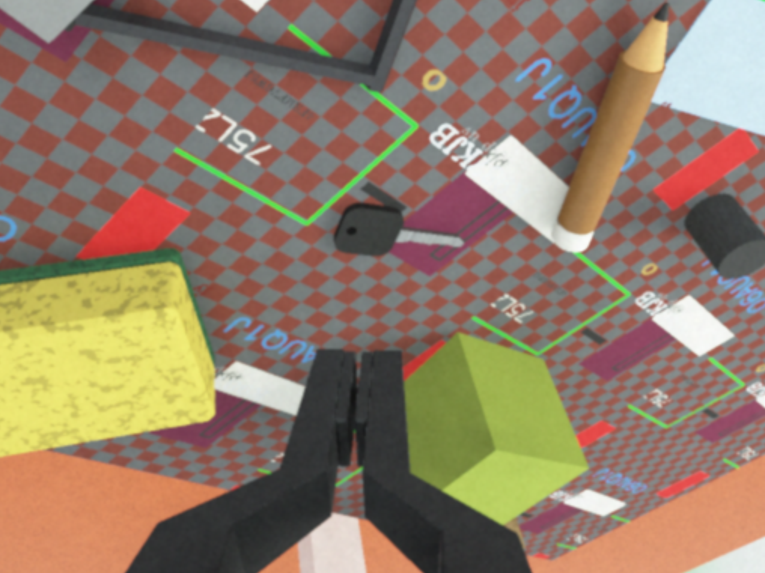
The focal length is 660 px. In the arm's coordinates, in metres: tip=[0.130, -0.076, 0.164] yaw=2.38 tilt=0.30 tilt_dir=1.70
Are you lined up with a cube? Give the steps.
Cube: at (490, 427)
Going straight down, the gripper lands at: (304, 68)
Gap right in the image: about 0.054 m
Gap up in the image: about -0.147 m
Image right, in the arm's axes = (cos(yaw), sin(yaw)) = (cos(2.38), sin(2.38)) = (-0.724, 0.690)
Image up, in the arm's axes = (-sin(yaw), cos(yaw)) = (-0.690, -0.724)
Move = gap right * image right + gap up * image up = 0.054 * (-0.724, 0.690) + (-0.147) * (-0.690, -0.724) = (0.062, 0.144) m
Goal = tip + move = (0.130, -0.076) + (0.062, 0.144) = (0.192, 0.068) m
Length of the move = sqrt(0.062^2 + 0.144^2) = 0.157 m
Lined up (within 0.02 m)? 0.157 >= 0.02, so no
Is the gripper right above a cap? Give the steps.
Cap: at (728, 236)
Going straight down, the gripper lands at: (304, 68)
Gap right in the image: about 0.152 m
Gap up in the image: about -0.084 m
Image right, in the arm's axes = (cos(yaw), sin(yaw)) = (cos(2.38), sin(2.38)) = (-0.724, 0.690)
Image up, in the arm's axes = (-sin(yaw), cos(yaw)) = (-0.690, -0.724)
Move = gap right * image right + gap up * image up = 0.152 * (-0.724, 0.690) + (-0.084) * (-0.690, -0.724) = (-0.052, 0.166) m
Goal = tip + move = (0.130, -0.076) + (-0.052, 0.166) = (0.078, 0.090) m
Length of the move = sqrt((-0.052)^2 + 0.166^2) = 0.174 m
Lined up (within 0.02 m)? 0.174 >= 0.02, so no
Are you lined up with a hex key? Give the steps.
Hex key: at (267, 50)
Going straight down, the gripper lands at: (304, 68)
Gap right in the image: about -0.010 m
Gap up in the image: about 0.006 m
Image right, in the arm's axes = (cos(yaw), sin(yaw)) = (cos(2.38), sin(2.38)) = (-0.724, 0.690)
Image up, in the arm's axes = (-sin(yaw), cos(yaw)) = (-0.690, -0.724)
Move = gap right * image right + gap up * image up = -0.010 * (-0.724, 0.690) + 0.006 * (-0.690, -0.724) = (0.003, -0.011) m
Goal = tip + move = (0.130, -0.076) + (0.003, -0.011) = (0.133, -0.087) m
Length of the move = sqrt(0.003^2 + (-0.011)^2) = 0.011 m
Lined up (within 0.02 m)? 0.011 < 0.02, so yes
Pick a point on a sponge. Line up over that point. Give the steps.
Sponge: at (60, 355)
Going straight down, the gripper lands at: (304, 68)
Gap right in the image: about -0.089 m
Gap up in the image: about -0.079 m
Image right, in the arm's axes = (cos(yaw), sin(yaw)) = (cos(2.38), sin(2.38)) = (-0.724, 0.690)
Image up, in the arm's axes = (-sin(yaw), cos(yaw)) = (-0.690, -0.724)
Move = gap right * image right + gap up * image up = -0.089 * (-0.724, 0.690) + (-0.079) * (-0.690, -0.724) = (0.119, -0.004) m
Goal = tip + move = (0.130, -0.076) + (0.119, -0.004) = (0.249, -0.080) m
Length of the move = sqrt(0.119^2 + (-0.004)^2) = 0.119 m
Lined up before moving (within 0.02 m)? 0.119 >= 0.02, so no
